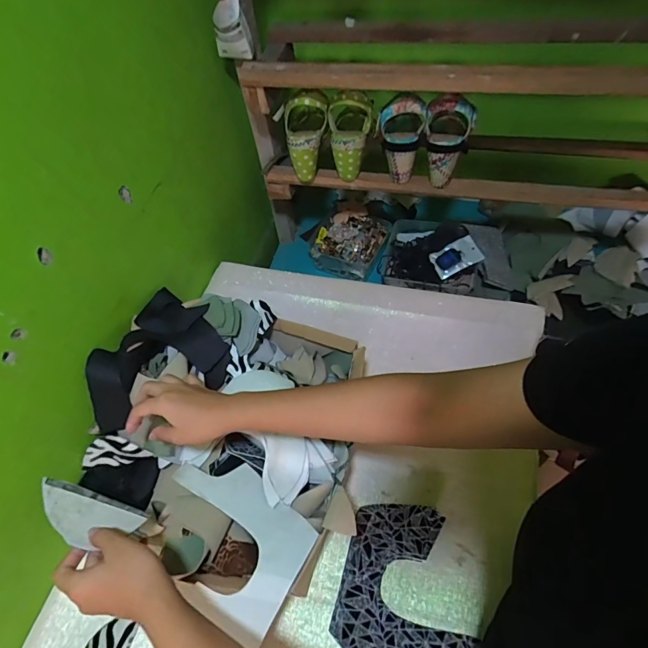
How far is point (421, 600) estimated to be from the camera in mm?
512

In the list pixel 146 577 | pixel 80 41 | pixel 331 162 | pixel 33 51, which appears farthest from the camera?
pixel 331 162

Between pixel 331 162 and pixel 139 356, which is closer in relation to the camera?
pixel 139 356

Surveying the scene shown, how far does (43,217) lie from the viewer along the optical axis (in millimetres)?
459

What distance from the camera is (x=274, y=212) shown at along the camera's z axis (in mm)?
1025

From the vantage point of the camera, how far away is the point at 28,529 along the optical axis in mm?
479

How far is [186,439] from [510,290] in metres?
0.74

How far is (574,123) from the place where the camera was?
3.116 ft

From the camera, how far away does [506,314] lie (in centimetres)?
72.4

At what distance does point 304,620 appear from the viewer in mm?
507

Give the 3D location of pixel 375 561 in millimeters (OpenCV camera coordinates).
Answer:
(64, 298, 522)

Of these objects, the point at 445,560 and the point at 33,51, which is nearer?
the point at 33,51

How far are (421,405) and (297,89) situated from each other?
604mm

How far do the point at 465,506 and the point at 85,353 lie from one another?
21.36 inches

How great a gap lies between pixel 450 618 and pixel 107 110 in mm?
756

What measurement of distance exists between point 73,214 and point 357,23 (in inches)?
23.47

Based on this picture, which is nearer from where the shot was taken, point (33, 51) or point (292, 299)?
point (33, 51)

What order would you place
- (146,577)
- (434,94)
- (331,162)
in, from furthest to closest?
(331,162), (434,94), (146,577)

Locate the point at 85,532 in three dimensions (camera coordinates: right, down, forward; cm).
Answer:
(-24.0, 20.9, 41.8)

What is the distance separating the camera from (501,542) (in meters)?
0.54

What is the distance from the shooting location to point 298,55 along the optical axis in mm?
878

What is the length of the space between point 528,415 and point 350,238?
725 mm

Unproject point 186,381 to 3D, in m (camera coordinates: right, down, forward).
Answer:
(-0.172, 0.073, 0.522)
